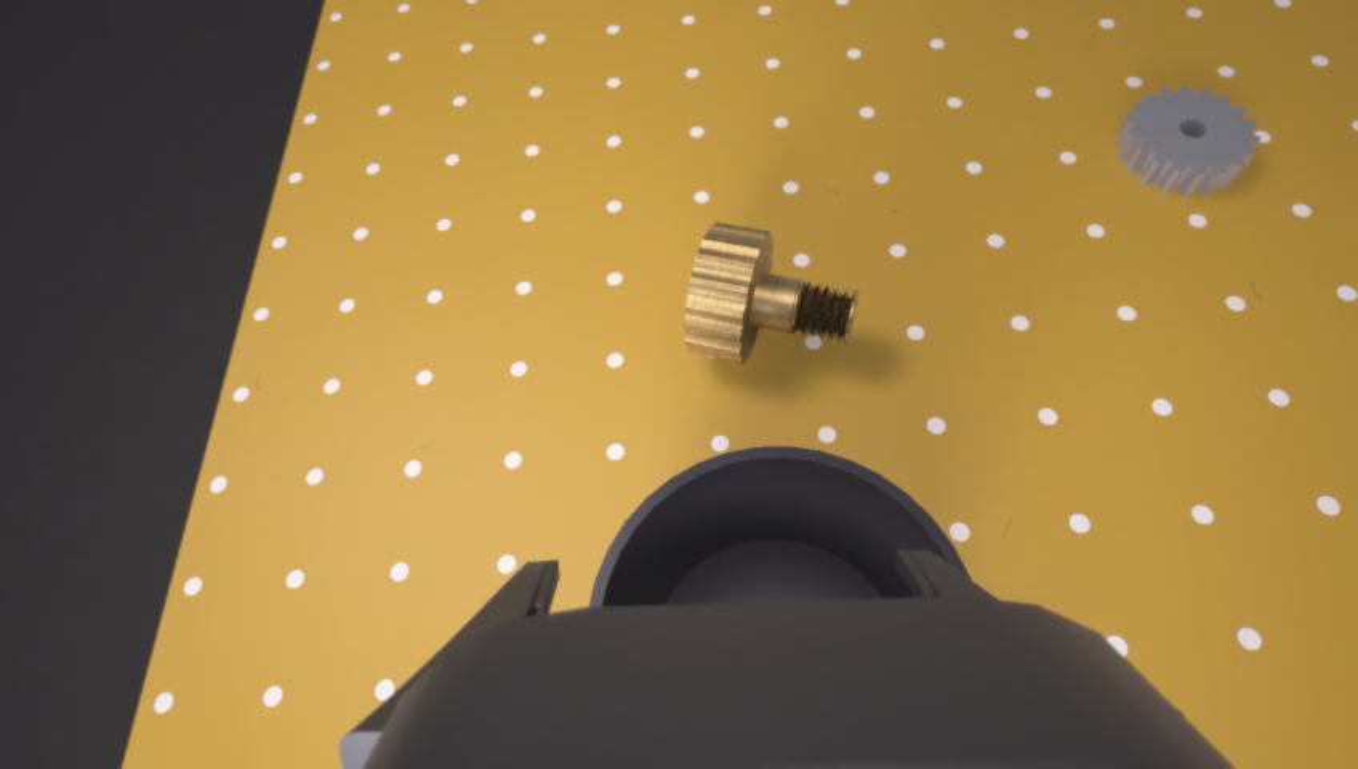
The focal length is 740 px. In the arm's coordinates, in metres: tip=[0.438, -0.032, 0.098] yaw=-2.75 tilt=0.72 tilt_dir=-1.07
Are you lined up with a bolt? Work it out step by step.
Bolt: pixel (753, 297)
Where the gripper would land, going straight down: (742, 633)
Error right in the picture ≈ 0.012 m
Error up in the picture ≈ 0.107 m
Picture right, in the arm's axes = (cos(yaw), sin(yaw)) = (cos(-2.75), sin(-2.75)) = (-0.924, -0.382)
Picture up, in the arm's axes = (-sin(yaw), cos(yaw)) = (0.382, -0.924)
Move = error right × picture right + error up × picture up = 0.012 × (-0.924, -0.382) + 0.107 × (0.382, -0.924) = (0.030, -0.103) m
Goal = tip + move = (0.438, -0.032) + (0.030, -0.103) = (0.468, -0.135) m
Distance to move = √(0.030² + (-0.103)²) = 0.107 m
Lined up (within 0.02 m)? 0.107 ≥ 0.02, so no
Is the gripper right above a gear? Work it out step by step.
Gear: pixel (1187, 141)
Where the gripper would land, going straight down: (742, 633)
Error right in the picture ≈ 0.186 m
Error up in the picture ≈ 0.174 m
Picture right, in the arm's axes = (cos(yaw), sin(yaw)) = (cos(-2.75), sin(-2.75)) = (-0.924, -0.382)
Picture up, in the arm's axes = (-sin(yaw), cos(yaw)) = (0.382, -0.924)
Move = error right × picture right + error up × picture up = 0.186 × (-0.924, -0.382) + 0.174 × (0.382, -0.924) = (-0.105, -0.232) m
Goal = tip + move = (0.438, -0.032) + (-0.105, -0.232) = (0.333, -0.264) m
Distance to move = √((-0.105)² + (-0.232)²) = 0.255 m
Lined up (within 0.02 m)? 0.255 ≥ 0.02, so no
